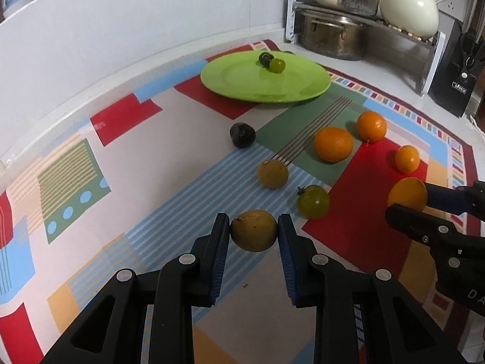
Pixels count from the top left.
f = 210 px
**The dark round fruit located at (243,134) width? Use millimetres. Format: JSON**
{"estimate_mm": 26}

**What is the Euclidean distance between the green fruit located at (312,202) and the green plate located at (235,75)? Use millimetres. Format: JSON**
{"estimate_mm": 279}

